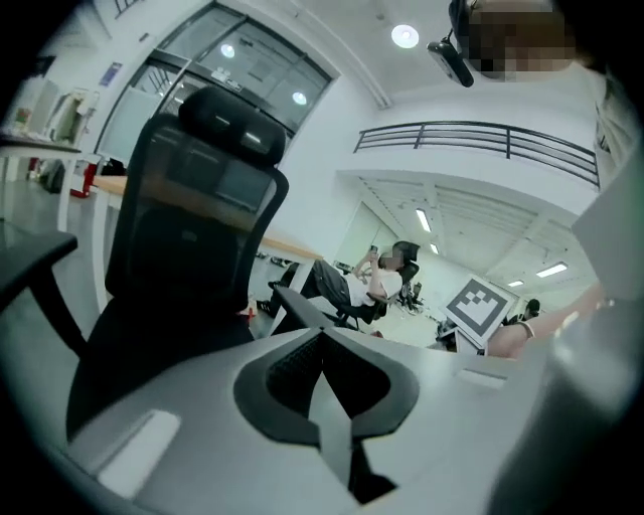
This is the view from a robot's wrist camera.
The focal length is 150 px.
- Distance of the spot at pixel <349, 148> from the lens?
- Approximately 315.4 cm
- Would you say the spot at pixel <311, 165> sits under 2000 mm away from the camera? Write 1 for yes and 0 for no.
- 0
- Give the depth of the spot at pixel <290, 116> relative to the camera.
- Approximately 243.1 cm
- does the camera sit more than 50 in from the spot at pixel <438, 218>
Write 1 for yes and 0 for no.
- 1
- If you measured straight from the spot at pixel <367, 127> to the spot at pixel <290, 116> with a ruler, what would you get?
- Approximately 199.5 cm
